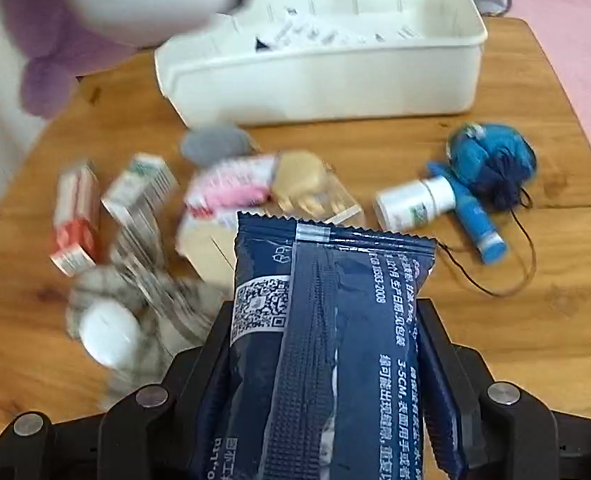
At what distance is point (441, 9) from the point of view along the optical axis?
45.6 centimetres

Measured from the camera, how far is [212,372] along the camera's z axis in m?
0.089

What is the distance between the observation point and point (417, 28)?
1.509 ft

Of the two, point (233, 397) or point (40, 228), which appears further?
point (40, 228)

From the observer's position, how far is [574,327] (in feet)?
0.799

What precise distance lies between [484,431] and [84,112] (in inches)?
23.45

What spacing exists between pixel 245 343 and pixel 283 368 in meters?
0.011

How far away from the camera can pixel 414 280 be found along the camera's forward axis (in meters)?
0.103

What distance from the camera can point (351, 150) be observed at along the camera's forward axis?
14.53 inches

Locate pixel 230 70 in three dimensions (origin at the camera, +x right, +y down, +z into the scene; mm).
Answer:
(-60, -149, 367)

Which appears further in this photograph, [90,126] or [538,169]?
[90,126]

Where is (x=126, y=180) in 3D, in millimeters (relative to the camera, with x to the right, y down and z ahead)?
(-152, -51, 369)

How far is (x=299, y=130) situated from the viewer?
1.310ft

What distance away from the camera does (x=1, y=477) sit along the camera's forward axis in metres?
0.058

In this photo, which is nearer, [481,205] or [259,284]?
[259,284]

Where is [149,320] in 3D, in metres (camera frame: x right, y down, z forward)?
(-0.105, 0.059, 0.301)

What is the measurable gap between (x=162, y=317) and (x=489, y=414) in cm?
24.7

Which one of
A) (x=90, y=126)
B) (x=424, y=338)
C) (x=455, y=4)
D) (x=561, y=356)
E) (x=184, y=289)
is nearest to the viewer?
(x=424, y=338)

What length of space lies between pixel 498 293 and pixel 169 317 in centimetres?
22.0

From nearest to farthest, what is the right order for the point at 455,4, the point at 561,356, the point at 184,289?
the point at 561,356 → the point at 184,289 → the point at 455,4

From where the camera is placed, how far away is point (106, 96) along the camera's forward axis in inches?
21.21

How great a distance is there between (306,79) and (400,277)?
29.9 centimetres

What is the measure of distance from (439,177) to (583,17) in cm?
60.8
